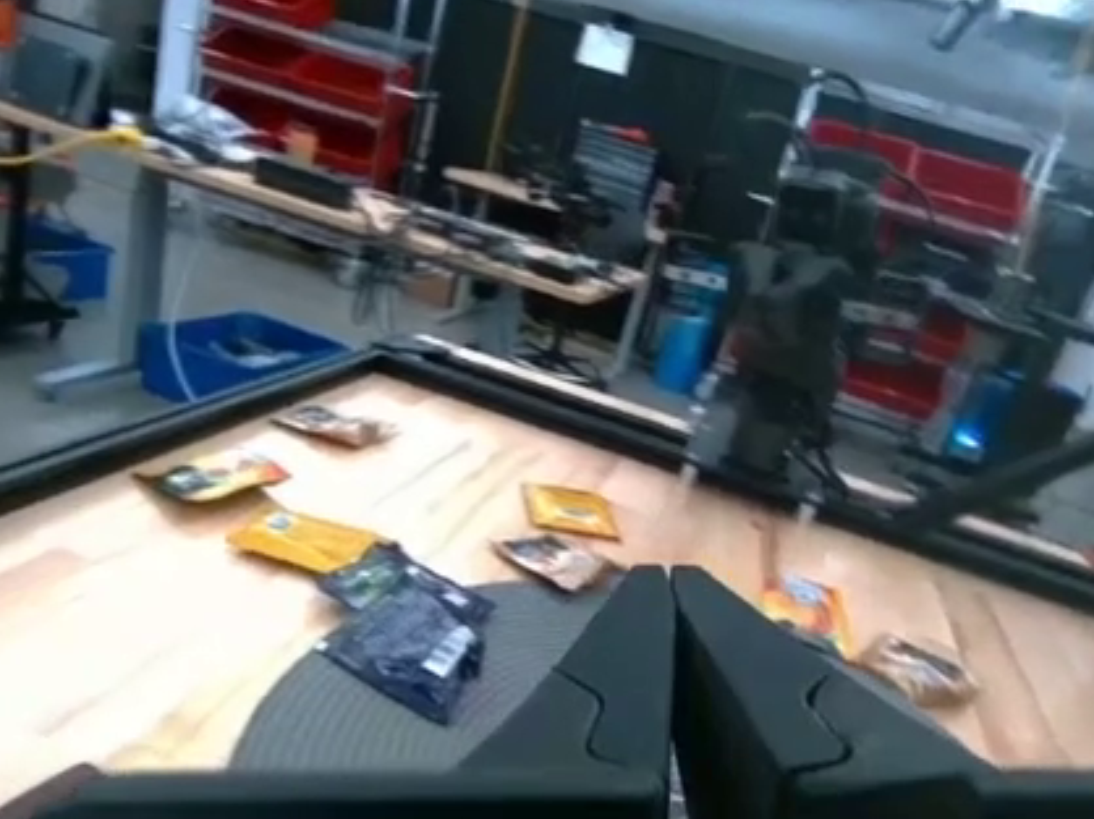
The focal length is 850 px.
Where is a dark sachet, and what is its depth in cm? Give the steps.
Location: (404, 647)
Endpoints: (379, 690), (439, 600)
Size in the image = √((439 - 379)² + (690 - 600)²) = 108 px
True size ≈ 5.2 cm
Distance from the camera = focal length × true size / size in the image = 850 × 5.2 / 108 = 40.9 cm
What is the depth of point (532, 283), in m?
2.062
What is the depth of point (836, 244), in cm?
57.9
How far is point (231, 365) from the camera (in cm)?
282.9
